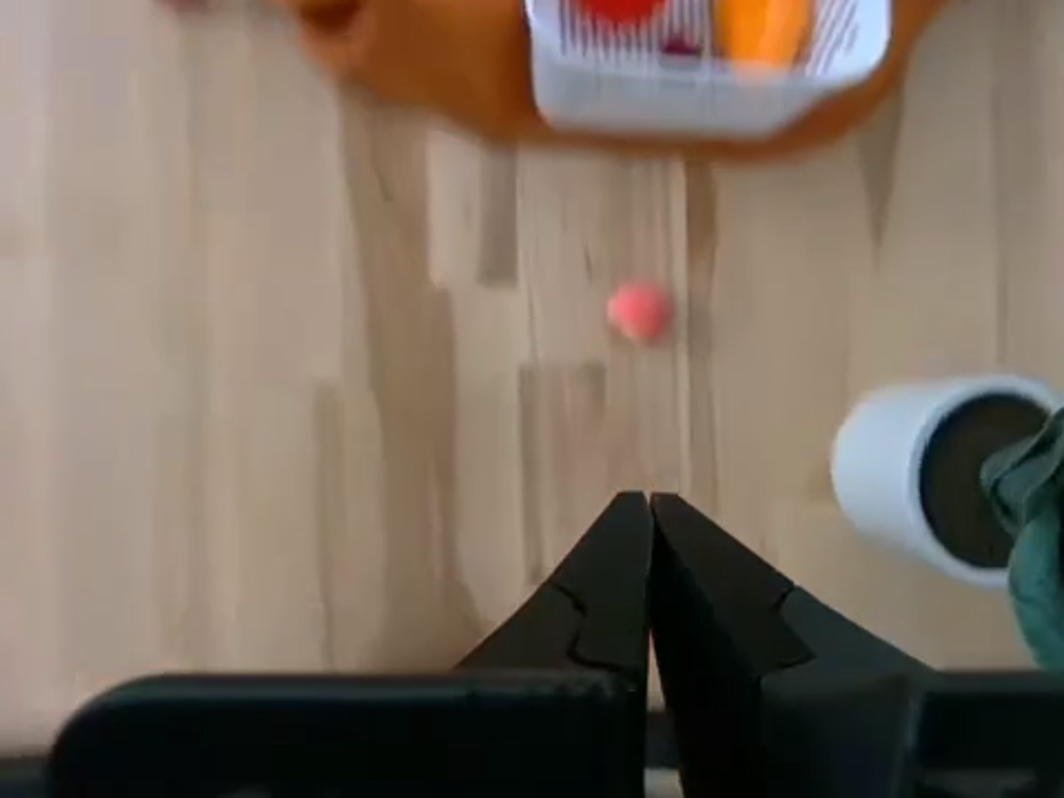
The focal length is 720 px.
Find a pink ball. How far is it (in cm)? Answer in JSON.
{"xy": [641, 309], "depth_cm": 36.0}
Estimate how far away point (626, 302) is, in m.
0.36
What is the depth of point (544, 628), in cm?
6.5
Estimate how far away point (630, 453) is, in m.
0.38
